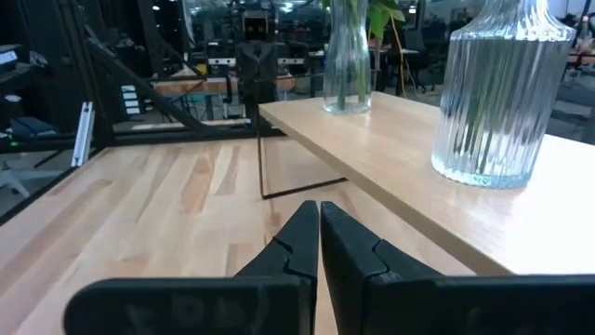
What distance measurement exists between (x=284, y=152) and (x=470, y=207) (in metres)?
0.500

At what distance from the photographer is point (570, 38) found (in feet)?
0.482

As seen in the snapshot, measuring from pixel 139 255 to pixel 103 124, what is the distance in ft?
1.498

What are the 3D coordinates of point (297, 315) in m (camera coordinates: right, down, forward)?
(0.000, 0.017, 0.034)

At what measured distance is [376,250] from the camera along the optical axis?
7.0cm

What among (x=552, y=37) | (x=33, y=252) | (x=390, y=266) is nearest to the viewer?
(x=390, y=266)

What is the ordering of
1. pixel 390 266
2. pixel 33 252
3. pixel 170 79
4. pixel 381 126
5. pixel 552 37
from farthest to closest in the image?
1. pixel 170 79
2. pixel 33 252
3. pixel 381 126
4. pixel 552 37
5. pixel 390 266

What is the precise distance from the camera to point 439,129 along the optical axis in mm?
200

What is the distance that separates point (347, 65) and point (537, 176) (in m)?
0.210

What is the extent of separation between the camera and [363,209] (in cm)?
43.6

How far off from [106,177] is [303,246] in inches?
23.34

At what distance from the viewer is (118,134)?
729 mm

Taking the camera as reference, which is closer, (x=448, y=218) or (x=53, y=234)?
(x=448, y=218)

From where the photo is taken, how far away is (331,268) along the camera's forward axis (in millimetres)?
89

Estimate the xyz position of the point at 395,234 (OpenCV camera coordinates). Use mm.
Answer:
(125, 86, 383)

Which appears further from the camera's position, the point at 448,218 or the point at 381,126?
the point at 381,126

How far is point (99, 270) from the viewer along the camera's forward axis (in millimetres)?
333

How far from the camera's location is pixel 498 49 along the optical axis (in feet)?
0.496

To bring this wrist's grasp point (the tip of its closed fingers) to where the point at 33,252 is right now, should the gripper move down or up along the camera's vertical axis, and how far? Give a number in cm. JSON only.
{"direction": "down", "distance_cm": 8.6}

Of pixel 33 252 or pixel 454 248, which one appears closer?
pixel 454 248

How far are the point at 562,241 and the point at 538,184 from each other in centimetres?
6.4

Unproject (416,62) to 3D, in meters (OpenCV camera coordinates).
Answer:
(1.755, -1.497, 4.392)

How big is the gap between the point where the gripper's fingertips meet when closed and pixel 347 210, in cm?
33.4

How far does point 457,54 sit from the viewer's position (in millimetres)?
170

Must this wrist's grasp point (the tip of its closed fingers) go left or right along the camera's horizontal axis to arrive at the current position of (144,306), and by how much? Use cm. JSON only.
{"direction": "left", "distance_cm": 2.8}

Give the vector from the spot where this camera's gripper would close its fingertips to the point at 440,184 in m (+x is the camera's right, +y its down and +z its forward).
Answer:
(0.081, -0.006, 0.083)

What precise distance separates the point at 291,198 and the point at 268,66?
0.777 feet
